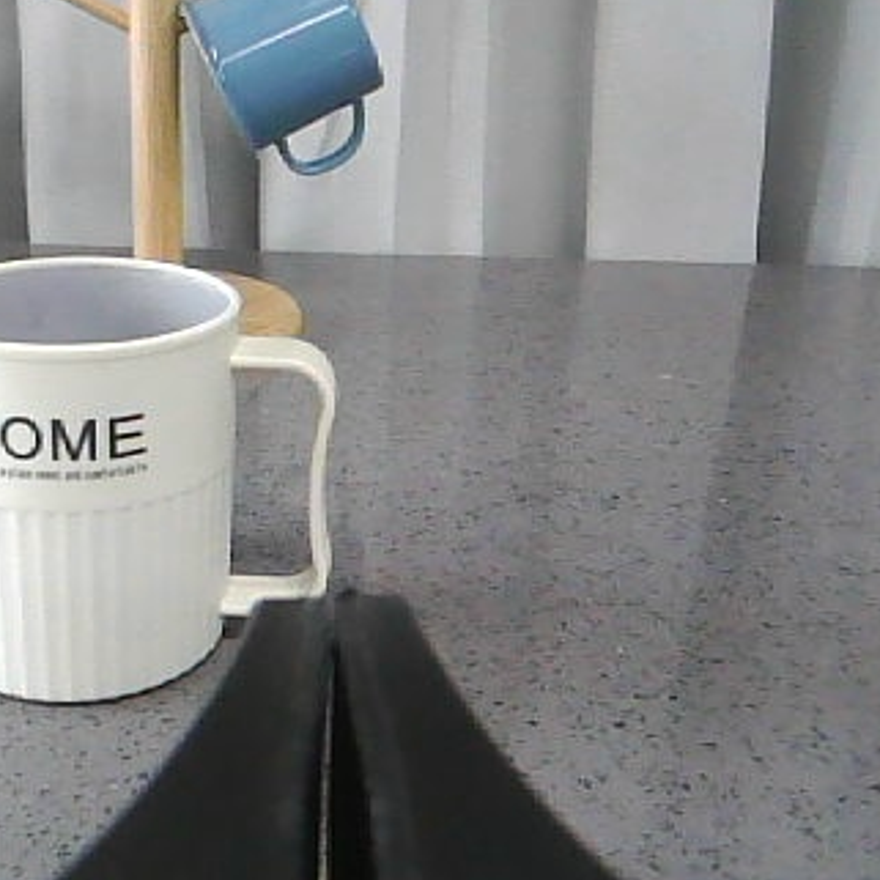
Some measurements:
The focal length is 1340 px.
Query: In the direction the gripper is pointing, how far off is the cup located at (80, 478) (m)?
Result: 0.176 m.
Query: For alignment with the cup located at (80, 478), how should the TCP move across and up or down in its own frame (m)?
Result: Left by 0.057 m / down by 0.057 m.
